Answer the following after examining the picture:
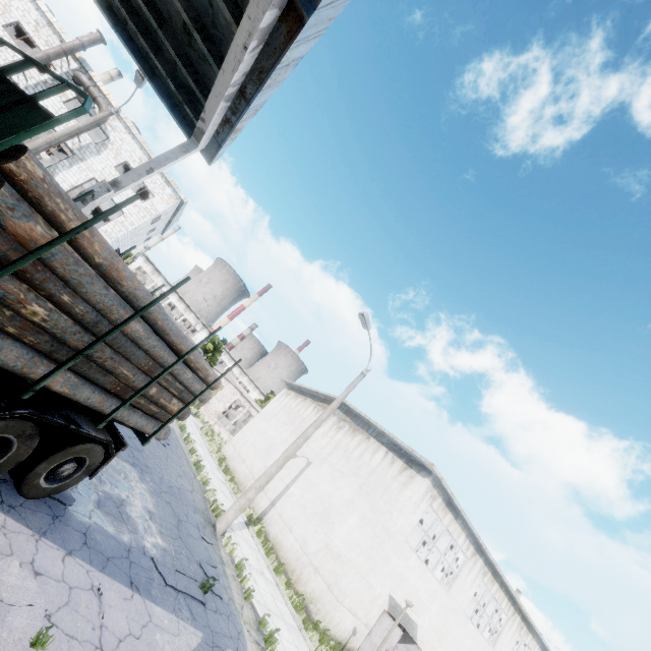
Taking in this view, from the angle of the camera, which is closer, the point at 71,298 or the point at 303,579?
the point at 71,298

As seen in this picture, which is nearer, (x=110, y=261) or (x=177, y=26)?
(x=110, y=261)

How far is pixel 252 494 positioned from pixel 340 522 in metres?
5.76

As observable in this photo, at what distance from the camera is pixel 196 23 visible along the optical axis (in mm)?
6941

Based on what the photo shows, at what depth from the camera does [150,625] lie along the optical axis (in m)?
5.71

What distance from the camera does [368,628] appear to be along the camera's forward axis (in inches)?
567

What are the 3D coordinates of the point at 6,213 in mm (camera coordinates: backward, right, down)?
(-3047, -2985, -1052)

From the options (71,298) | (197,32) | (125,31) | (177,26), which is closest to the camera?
(71,298)

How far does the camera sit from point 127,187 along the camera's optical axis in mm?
9070

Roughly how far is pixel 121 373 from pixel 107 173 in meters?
24.9

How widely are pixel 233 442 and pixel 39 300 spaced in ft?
83.1

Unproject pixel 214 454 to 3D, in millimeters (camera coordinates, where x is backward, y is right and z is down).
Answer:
(-25188, -8619, 9957)

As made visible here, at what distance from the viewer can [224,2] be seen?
6.03 metres

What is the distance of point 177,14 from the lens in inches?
291

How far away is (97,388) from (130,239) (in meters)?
29.4

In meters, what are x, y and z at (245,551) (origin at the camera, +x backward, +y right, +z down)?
(-13.18, -3.23, 9.16)

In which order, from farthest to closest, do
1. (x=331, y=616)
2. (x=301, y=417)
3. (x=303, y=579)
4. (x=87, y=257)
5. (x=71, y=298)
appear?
(x=301, y=417)
(x=303, y=579)
(x=331, y=616)
(x=71, y=298)
(x=87, y=257)

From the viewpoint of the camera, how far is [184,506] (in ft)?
37.7

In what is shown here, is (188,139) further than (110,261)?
Yes

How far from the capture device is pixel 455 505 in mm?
16484

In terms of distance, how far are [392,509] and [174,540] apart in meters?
9.93

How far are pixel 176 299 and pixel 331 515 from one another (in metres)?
57.6

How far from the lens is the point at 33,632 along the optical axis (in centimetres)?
391
